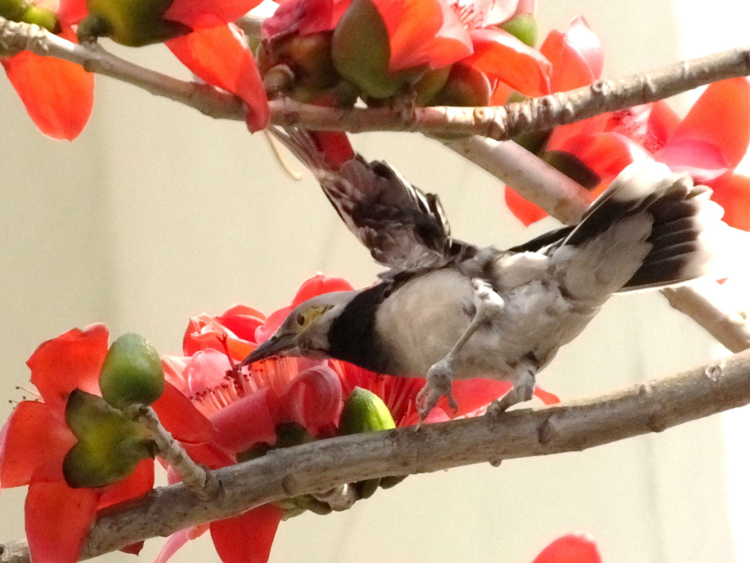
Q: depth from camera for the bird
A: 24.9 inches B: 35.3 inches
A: A
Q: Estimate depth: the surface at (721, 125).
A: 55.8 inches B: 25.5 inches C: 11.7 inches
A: B
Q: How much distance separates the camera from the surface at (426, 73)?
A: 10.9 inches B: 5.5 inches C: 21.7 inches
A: C
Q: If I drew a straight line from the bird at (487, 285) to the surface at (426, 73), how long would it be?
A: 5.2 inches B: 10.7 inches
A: A
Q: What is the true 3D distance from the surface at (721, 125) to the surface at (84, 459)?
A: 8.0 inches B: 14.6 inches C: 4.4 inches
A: B
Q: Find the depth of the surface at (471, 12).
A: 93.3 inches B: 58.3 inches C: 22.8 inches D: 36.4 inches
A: C
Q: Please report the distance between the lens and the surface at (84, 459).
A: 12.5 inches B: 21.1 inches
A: B
